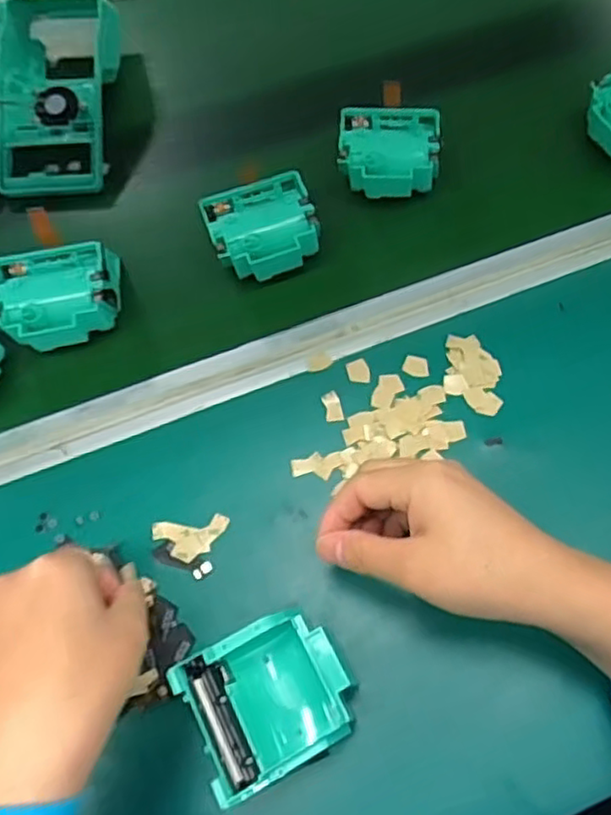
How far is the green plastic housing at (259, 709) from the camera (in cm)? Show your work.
Opposite edges: (203, 738), (342, 662)
Physical size ~ 8.6 cm
Size in pixels = sqrt((342 - 203)**2 + (738 - 662)**2) = 158 px
Focal length ~ 670 px
Depth = focal length * physical size / size in pixels = 670 * 8.6 / 158 = 36.5 cm
